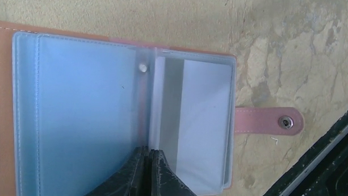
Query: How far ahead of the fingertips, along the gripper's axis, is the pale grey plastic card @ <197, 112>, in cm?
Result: 2.6
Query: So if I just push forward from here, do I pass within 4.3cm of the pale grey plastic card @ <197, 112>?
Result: Yes
